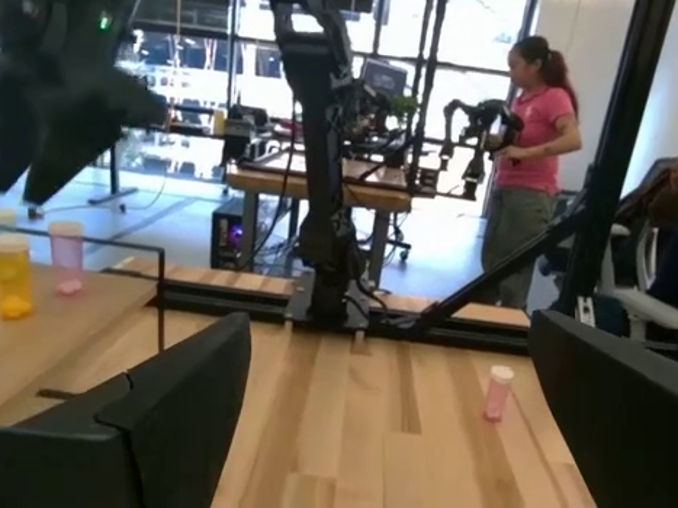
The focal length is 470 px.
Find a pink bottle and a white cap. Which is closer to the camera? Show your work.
Pink bottle: at (503, 375), depth ~ 56.5 cm
White cap: at (5, 244), depth ~ 34.2 cm
Compare the depths: 34.2 < 56.5
Closer: white cap
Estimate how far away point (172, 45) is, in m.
3.94
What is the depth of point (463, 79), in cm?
403.3
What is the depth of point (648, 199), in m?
2.08
